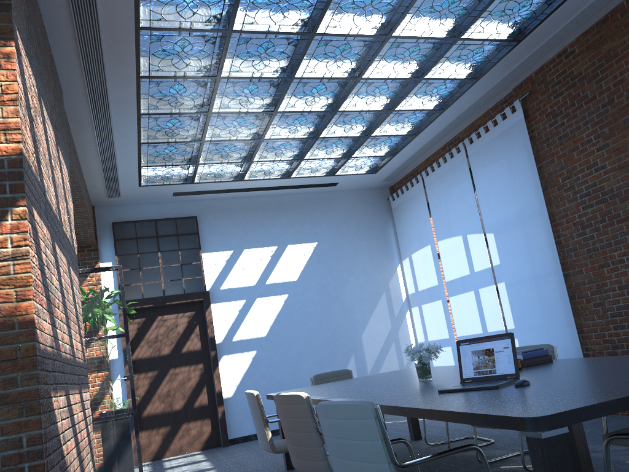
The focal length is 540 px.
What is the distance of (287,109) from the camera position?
641 cm

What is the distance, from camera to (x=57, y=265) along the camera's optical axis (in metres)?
3.54

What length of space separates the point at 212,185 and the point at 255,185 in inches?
28.6

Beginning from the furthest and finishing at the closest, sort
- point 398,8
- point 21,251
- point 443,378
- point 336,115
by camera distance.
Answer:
point 336,115 → point 398,8 → point 443,378 → point 21,251

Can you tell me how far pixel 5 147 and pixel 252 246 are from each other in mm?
6611

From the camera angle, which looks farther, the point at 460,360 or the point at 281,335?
the point at 281,335

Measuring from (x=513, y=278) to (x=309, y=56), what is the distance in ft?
12.7

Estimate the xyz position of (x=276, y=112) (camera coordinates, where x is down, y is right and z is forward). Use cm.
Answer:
(-172, -45, 644)

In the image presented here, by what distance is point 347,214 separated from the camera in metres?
9.93

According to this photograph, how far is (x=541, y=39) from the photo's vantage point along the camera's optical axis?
5.74 meters

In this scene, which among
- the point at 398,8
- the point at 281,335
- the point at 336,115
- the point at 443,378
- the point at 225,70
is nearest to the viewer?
the point at 443,378

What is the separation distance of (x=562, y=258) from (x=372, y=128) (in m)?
2.95

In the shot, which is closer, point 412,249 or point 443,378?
point 443,378

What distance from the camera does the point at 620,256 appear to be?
560cm

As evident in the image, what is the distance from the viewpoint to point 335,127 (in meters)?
7.16

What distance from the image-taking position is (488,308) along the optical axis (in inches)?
301

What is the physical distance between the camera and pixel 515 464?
4498 mm

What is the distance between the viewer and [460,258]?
817 centimetres

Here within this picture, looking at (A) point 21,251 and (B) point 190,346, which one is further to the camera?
(B) point 190,346

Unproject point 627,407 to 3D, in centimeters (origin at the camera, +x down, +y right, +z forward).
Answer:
(55, 116, 202)

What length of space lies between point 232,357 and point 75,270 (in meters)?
4.45

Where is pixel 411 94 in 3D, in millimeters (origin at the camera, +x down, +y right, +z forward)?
(-1970, 1167, 6565)

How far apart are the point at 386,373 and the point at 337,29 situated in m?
3.66
